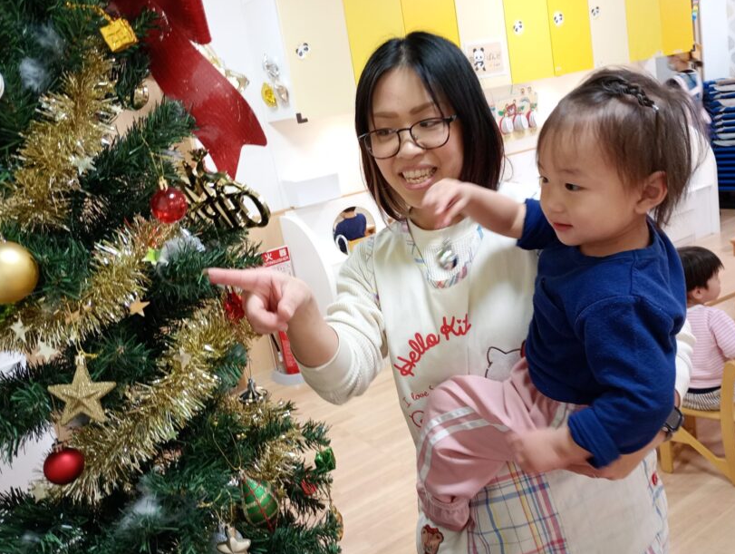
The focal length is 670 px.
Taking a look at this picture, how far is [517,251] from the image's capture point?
1105mm

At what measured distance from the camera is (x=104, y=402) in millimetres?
807

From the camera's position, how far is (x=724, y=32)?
24.2ft

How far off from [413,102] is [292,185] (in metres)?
3.39

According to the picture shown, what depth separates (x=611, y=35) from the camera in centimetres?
568

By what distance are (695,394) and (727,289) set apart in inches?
25.9

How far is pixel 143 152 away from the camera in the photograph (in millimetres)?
825

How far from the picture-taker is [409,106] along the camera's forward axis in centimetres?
104

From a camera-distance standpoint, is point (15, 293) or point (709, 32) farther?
point (709, 32)

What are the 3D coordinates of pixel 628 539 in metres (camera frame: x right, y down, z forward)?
(0.41, 0.41, 1.04)

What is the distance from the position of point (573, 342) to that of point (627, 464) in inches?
7.3

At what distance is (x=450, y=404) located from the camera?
1032mm

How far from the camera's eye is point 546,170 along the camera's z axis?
3.18 feet

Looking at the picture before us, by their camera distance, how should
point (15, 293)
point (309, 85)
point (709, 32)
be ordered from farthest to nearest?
point (709, 32)
point (309, 85)
point (15, 293)

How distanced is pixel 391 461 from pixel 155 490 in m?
2.51

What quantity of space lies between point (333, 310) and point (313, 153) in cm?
357

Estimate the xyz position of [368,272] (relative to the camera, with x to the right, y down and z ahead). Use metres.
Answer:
(0.00, -0.01, 1.16)

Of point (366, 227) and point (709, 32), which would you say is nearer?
point (366, 227)

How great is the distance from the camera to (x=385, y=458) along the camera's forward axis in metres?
3.25

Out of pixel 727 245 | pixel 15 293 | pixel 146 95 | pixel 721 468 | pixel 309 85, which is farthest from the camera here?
pixel 727 245

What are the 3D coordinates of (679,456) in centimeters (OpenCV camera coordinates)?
(141, 81, 300)

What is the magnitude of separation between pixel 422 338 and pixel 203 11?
1.91 ft

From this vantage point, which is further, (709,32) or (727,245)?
(709,32)
